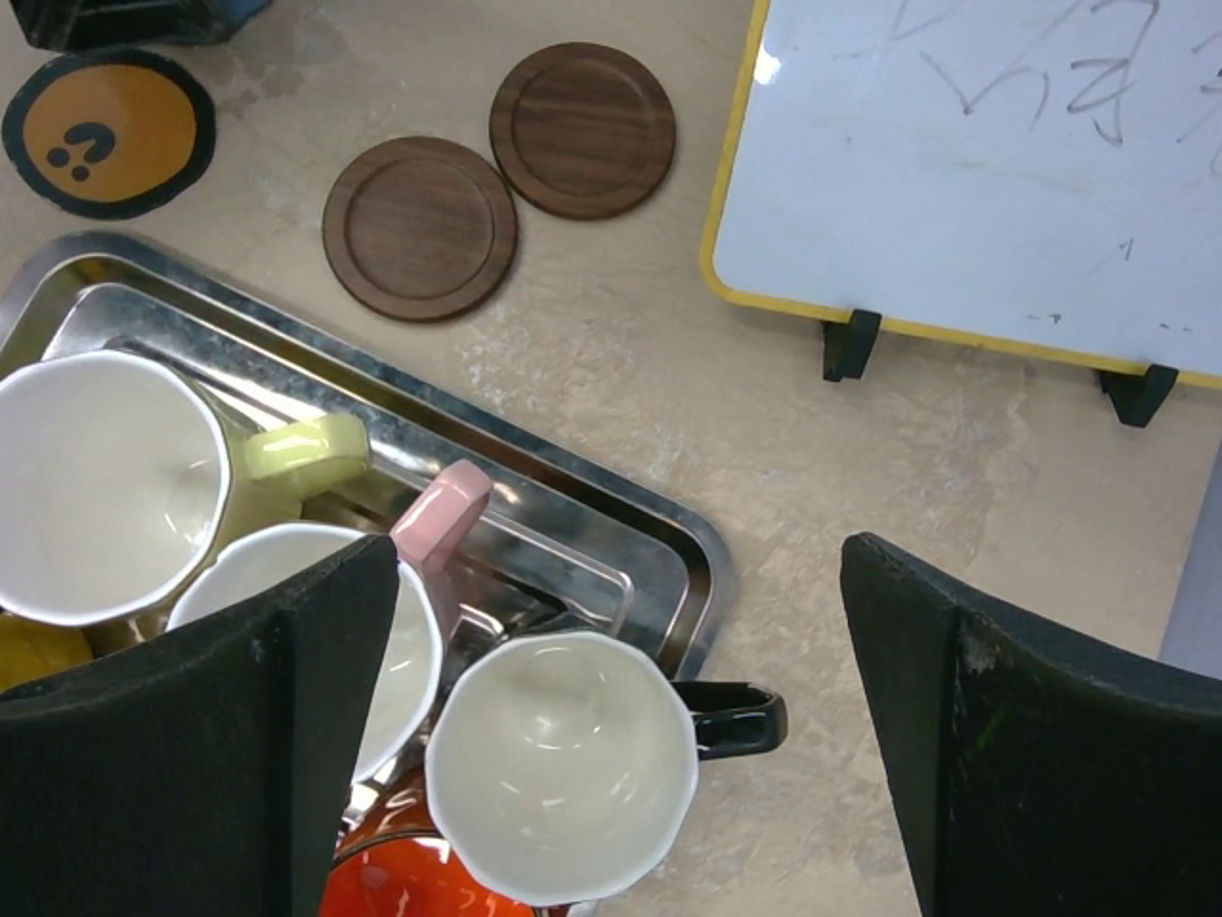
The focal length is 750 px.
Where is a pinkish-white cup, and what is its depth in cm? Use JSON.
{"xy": [443, 514], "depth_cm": 24.8}
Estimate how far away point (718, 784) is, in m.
0.347
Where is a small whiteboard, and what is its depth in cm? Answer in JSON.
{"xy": [990, 172], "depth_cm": 31.4}
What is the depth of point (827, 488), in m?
0.364
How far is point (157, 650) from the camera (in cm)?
9.0
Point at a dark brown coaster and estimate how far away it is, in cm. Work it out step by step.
Location: (583, 119)
Edges: (491, 130), (674, 130)
Span in the image = 674 − 491 = 183 px
True span ≈ 8.9 cm
Depth = focal length × true span / span in the image = 750 × 8.9 / 183 = 36.5 cm
